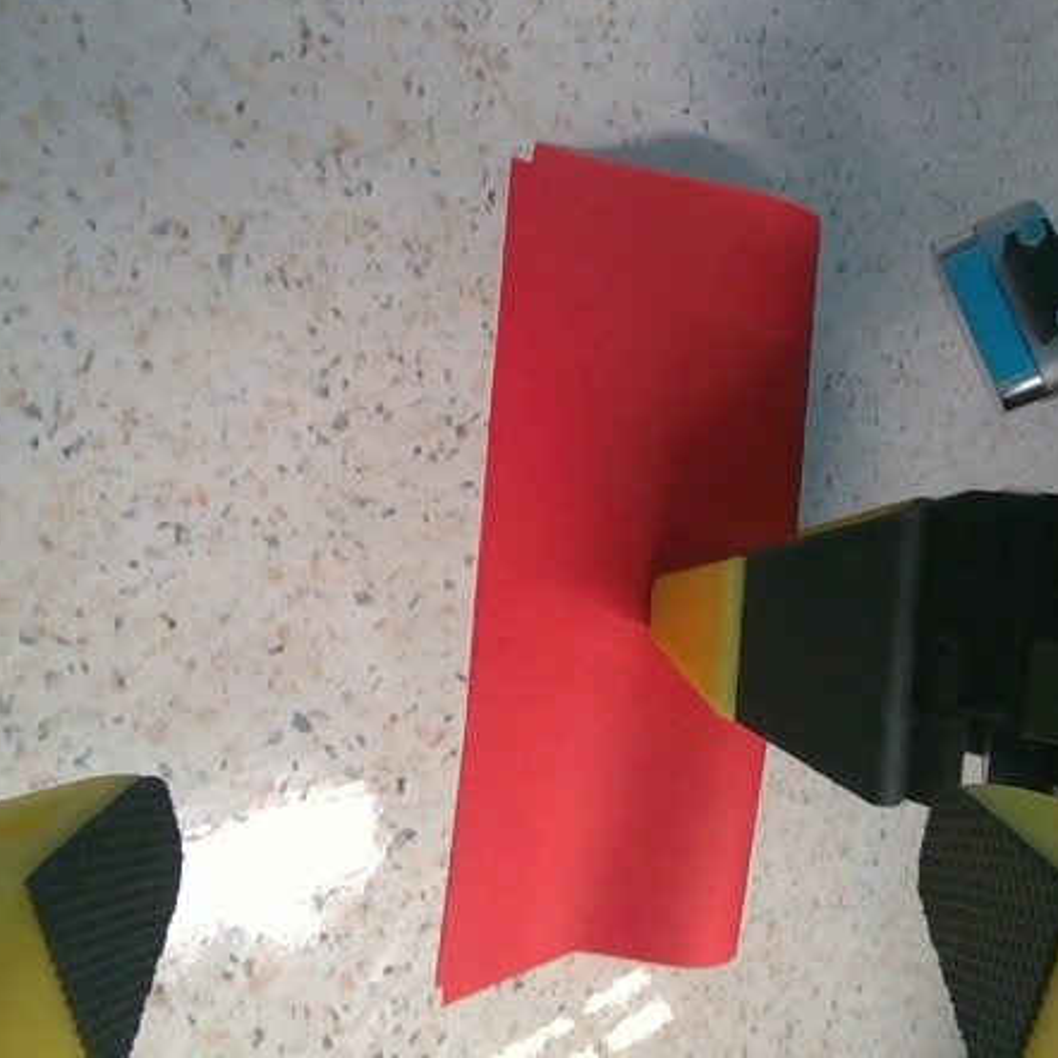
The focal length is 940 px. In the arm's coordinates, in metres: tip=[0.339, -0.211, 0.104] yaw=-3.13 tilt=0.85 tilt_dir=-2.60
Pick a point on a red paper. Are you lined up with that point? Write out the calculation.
Red paper: at (657, 302)
Where the gripper would land, going straight down: (175, 646)
Gap right in the image ≈ 0.120 m
Gap up in the image ≈ 0.068 m
Image right, in the arm's axes = (cos(yaw), sin(yaw)) = (cos(-3.13), sin(-3.13)) = (-1.000, -0.012)
Image up, in the arm's axes = (-sin(yaw), cos(yaw)) = (0.012, -1.000)
Move = gap right × image right + gap up × image up = 0.120 × (-1.000, -0.012) + 0.068 × (0.012, -1.000) = (-0.119, -0.069) m
Target = tip + move = (0.339, -0.211) + (-0.119, -0.069) = (0.220, -0.280) m
Distance to move = √((-0.119)² + (-0.069)²) = 0.138 m
Lined up (within 0.02 m)? 0.138 ≥ 0.02, so no
